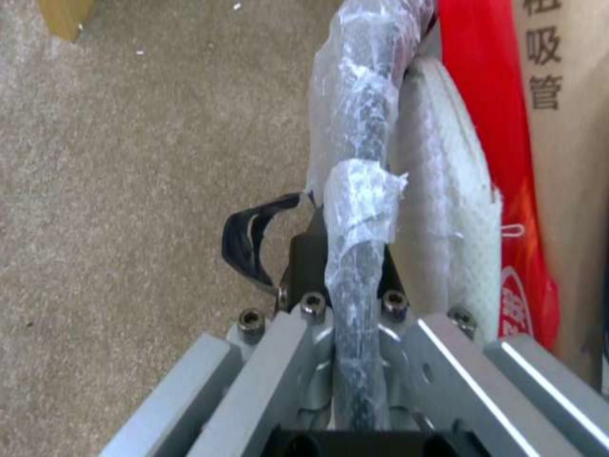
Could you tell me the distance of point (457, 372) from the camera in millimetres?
76

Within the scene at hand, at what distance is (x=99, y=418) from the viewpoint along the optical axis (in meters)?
0.29

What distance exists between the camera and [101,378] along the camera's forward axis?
0.30 m

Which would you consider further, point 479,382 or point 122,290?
point 122,290

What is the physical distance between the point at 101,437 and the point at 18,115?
0.28 m

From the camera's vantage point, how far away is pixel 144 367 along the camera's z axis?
31.6 cm

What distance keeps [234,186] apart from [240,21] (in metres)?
0.21

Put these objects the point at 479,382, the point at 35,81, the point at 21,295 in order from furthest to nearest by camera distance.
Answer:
1. the point at 35,81
2. the point at 21,295
3. the point at 479,382

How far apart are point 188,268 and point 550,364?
1.104 ft

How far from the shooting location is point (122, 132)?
374 millimetres

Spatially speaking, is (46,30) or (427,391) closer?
(427,391)

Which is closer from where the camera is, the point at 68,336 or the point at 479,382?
the point at 479,382

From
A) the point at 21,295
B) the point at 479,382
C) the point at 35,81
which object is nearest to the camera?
the point at 479,382

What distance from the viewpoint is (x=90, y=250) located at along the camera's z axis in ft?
1.08

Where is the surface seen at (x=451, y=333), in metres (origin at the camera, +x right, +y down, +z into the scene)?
(0.042, 0.022, 0.086)

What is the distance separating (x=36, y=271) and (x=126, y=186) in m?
0.11

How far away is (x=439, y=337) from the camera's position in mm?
85

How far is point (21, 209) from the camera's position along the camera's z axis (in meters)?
0.32

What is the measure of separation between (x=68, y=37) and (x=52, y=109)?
0.251 ft

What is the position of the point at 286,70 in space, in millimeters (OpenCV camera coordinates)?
(-24, -182, 468)

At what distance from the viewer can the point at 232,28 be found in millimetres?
460

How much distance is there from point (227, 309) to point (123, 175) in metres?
0.17

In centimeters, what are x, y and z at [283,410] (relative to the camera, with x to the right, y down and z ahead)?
(-0.5, 3.4, 7.7)
